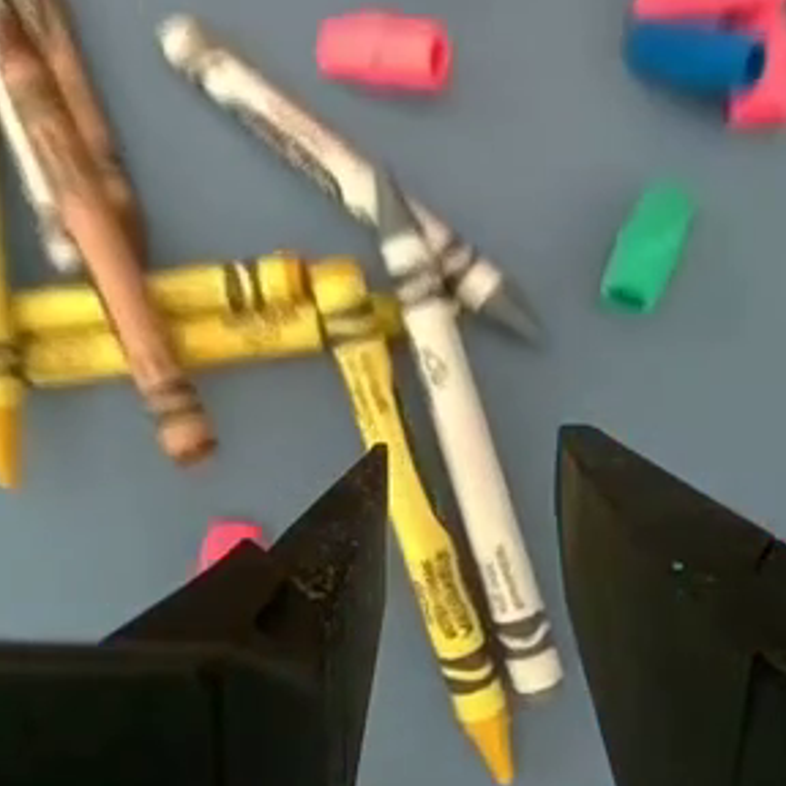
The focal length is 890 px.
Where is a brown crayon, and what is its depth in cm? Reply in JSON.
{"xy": [83, 208], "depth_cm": 15.3}
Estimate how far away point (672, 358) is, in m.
0.153
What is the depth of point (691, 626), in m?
0.066
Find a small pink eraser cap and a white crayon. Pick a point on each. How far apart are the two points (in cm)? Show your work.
Small pink eraser cap: pixel (380, 50), depth ≈ 15.6 cm
White crayon: pixel (429, 312), depth ≈ 15.1 cm
Offset in the image plane ≈ 4.7 cm
Depth offset = 15.6 - 15.1 = 0.5 cm
Straight-line distance = √(offset in the image plane² + depth offset²) = √(4.7² + 0.5²) = 4.7 cm
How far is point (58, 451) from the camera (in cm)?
16.3
